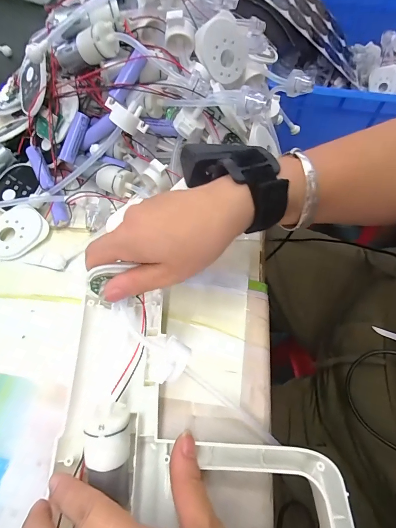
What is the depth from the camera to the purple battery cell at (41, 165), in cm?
31.3
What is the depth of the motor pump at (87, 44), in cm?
28.2
